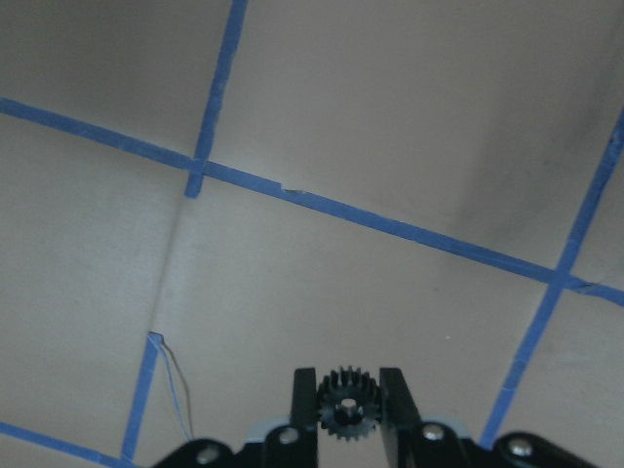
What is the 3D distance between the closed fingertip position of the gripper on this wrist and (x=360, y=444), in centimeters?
19.1

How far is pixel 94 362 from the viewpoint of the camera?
12.96 inches

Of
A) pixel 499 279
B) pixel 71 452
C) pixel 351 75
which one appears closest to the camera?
pixel 351 75

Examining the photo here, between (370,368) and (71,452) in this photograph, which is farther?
(71,452)

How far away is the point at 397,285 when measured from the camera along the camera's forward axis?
30.4 cm

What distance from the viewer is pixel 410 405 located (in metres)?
0.13

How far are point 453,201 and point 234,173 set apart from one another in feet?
0.47

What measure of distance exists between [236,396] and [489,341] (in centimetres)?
18.2

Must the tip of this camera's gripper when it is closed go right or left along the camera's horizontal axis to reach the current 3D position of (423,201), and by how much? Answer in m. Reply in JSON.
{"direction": "right", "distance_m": 0.059}

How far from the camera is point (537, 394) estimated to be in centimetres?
31.5

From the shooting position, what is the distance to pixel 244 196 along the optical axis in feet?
0.97

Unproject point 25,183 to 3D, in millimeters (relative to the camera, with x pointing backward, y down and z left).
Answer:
(-304, -34, 194)

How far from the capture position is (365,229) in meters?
0.30

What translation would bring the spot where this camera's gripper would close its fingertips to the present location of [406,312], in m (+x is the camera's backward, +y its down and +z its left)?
(-0.147, -0.004, -0.051)

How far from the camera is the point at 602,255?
0.958 feet

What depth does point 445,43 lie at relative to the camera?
0.888 feet

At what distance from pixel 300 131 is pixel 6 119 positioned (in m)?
0.19

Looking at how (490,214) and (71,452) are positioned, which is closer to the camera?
(490,214)

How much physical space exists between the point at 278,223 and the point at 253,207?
0.02m

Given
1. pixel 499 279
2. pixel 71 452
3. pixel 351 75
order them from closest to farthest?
pixel 351 75
pixel 499 279
pixel 71 452

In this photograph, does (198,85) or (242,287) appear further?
(242,287)

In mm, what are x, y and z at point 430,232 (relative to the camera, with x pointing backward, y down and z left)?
(-295, -1, -76)

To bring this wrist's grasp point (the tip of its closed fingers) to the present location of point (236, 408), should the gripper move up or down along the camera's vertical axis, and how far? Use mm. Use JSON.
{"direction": "down", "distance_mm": 69}

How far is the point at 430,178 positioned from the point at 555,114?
8.3cm

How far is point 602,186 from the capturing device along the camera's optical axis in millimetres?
283

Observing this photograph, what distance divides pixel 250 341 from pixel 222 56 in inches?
7.47

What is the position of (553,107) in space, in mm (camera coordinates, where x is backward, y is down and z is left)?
(-275, -77, -145)
